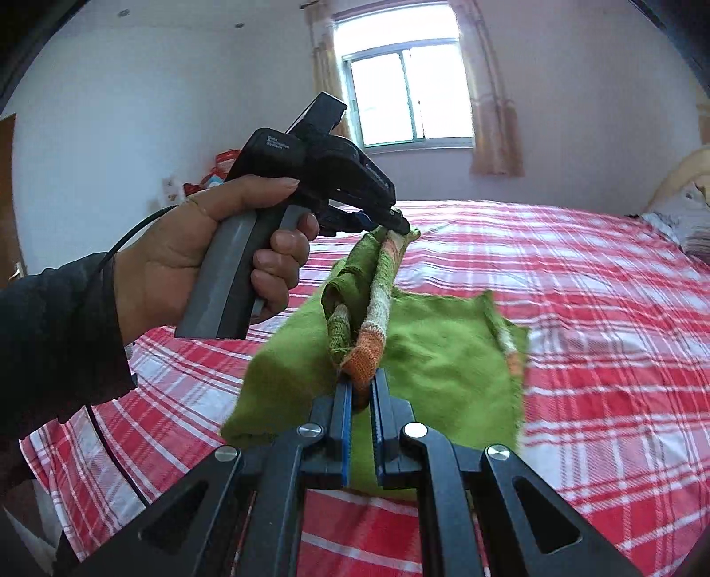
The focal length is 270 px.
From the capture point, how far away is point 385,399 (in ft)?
0.31

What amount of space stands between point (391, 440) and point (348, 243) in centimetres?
68.3

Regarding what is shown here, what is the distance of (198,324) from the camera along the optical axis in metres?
0.12

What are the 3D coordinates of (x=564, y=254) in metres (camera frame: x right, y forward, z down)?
(0.470, 0.481, -0.117)

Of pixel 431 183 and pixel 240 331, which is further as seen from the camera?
pixel 431 183

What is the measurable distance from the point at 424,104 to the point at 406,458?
2391 mm

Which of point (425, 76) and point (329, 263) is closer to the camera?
point (329, 263)

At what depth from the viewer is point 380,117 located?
1.89 m

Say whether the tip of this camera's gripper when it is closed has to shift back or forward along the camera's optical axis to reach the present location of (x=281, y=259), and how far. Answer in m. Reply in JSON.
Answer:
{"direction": "forward", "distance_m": 0.023}

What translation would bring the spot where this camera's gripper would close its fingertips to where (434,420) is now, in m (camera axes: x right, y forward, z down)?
(0.058, 0.062, 0.052)

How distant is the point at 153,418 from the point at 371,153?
2.31 m

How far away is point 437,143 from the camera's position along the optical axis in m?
1.81

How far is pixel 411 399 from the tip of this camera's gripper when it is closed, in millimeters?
107

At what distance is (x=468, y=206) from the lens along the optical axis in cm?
104.9

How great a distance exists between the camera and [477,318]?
30.9cm

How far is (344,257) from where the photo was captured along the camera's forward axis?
0.63 metres

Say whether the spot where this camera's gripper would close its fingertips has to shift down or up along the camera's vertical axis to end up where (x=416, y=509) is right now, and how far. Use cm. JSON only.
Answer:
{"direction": "down", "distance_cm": 9.9}

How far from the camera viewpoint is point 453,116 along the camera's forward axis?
167.1cm

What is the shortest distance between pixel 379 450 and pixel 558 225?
3.197 ft

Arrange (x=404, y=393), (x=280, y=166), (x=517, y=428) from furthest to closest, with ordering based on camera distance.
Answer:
(x=404, y=393) → (x=517, y=428) → (x=280, y=166)

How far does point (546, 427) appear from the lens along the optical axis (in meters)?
0.18

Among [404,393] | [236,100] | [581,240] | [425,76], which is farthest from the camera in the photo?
[236,100]

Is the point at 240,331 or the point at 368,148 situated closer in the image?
the point at 240,331

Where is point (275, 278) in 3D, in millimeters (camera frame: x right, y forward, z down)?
(-48, 152, -16)

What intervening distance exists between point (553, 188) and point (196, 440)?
230.8 centimetres

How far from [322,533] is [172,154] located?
8.210 feet

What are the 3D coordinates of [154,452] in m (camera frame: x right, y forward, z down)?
(-0.209, 0.190, 0.151)
